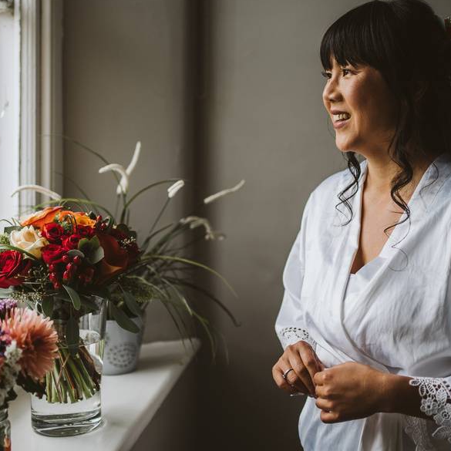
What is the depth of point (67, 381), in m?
1.146
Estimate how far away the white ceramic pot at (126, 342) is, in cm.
157.7
